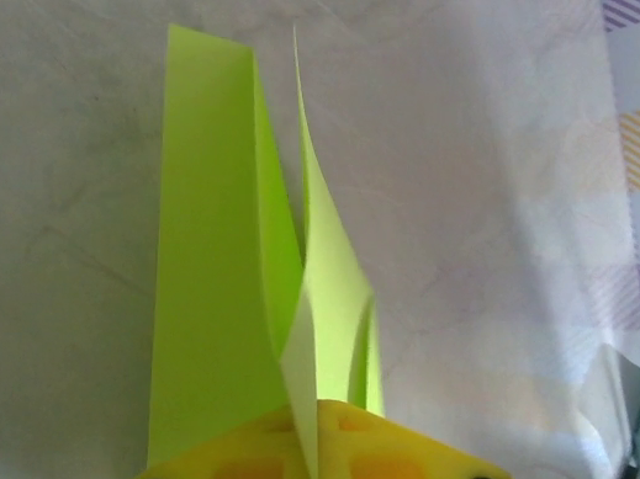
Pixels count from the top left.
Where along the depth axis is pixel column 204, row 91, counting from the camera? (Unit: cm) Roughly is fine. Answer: 12 cm or so.
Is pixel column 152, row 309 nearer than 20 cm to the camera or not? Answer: Yes
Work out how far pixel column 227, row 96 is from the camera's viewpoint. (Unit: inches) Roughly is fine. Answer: It's about 5 in away.
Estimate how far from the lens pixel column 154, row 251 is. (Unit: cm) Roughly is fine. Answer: It's roughly 11 cm from the lens.
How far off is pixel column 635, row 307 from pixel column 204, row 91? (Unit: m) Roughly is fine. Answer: It comes to 0.51 m.
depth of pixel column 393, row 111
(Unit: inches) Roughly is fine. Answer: Estimated at 7 in.
